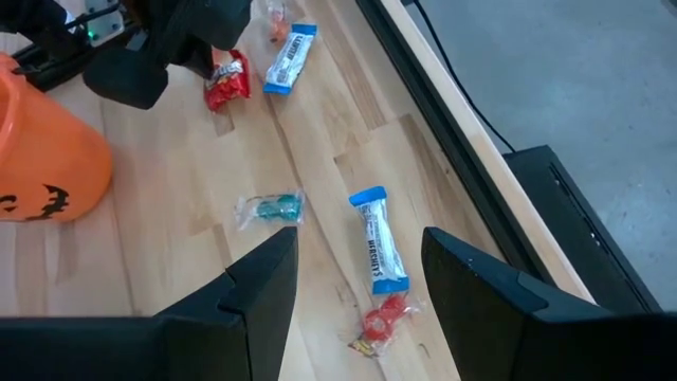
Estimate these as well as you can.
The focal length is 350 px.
Distance from the claw tips to the red candy packet @ (226, 86) is estimated at 32.8 centimetres.
